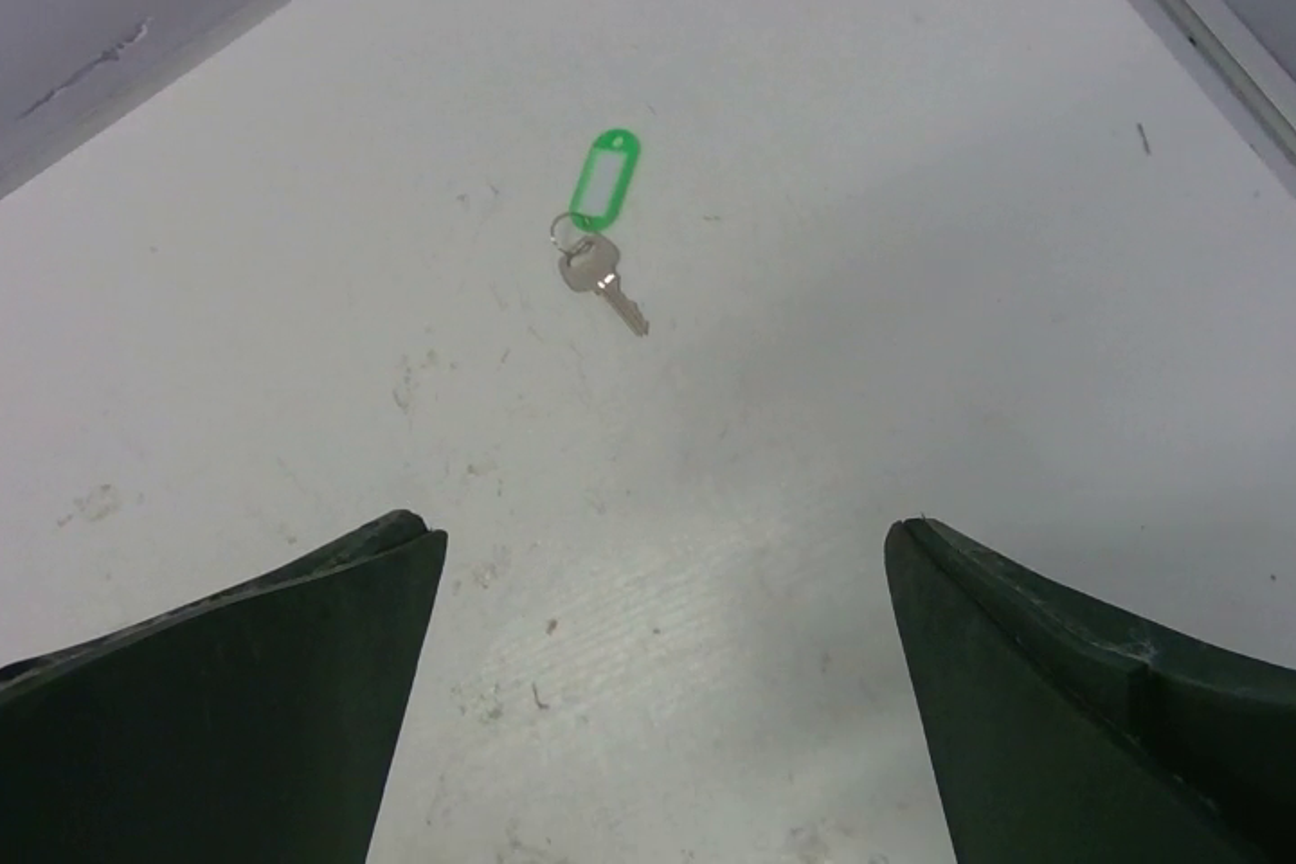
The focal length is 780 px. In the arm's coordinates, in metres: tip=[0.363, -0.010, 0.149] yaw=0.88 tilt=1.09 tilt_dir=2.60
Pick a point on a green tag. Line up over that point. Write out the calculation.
Green tag: pixel (614, 148)
Going straight down, the gripper lands at: (773, 558)
Offset right in the picture ≈ -0.067 m
Offset up in the picture ≈ 0.180 m
Picture right, in the arm's axes = (cos(yaw), sin(yaw)) = (cos(0.88), sin(0.88)) = (0.637, 0.771)
Picture up, in the arm's axes = (-sin(yaw), cos(yaw)) = (-0.771, 0.637)
Move = offset right · picture right + offset up · picture up = -0.067 · (0.637, 0.771) + 0.180 · (-0.771, 0.637) = (-0.181, 0.063) m
Target = tip + move = (0.363, -0.010) + (-0.181, 0.063) = (0.182, 0.053) m
Distance to move = √((-0.181)² + 0.063²) = 0.192 m
Lined up to begin with (within 0.02 m)? 0.192 ≥ 0.02, so no
